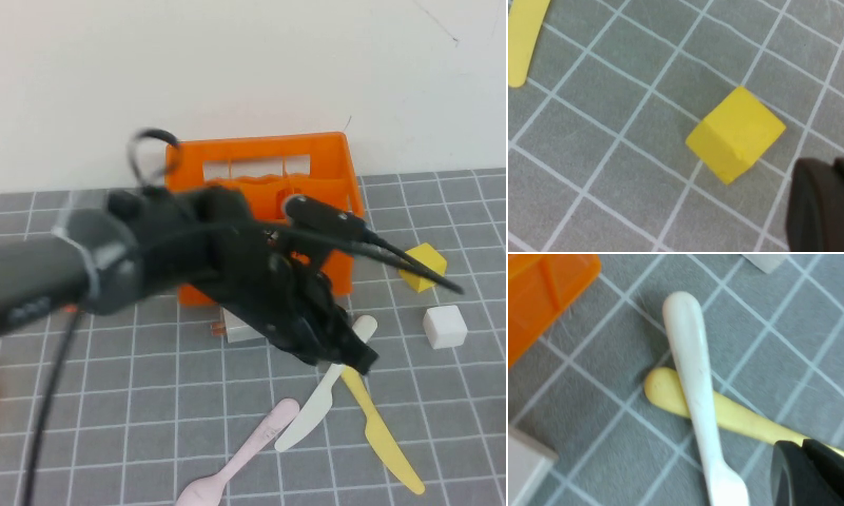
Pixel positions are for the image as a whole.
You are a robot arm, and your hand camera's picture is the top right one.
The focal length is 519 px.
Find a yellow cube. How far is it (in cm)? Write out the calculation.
Position in the image: (735, 130)
Endpoints: (706, 164), (764, 106)
Apparent size = sqrt((764 - 706)^2 + (164 - 106)^2) = 82 px
Physical size ≈ 4.8 cm
Distance = focal length * physical size / apparent size = 519 * 4.8 / 82 = 30.4 cm
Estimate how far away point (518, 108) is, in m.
0.300
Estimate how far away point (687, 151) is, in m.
0.308
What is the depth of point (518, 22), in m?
0.328
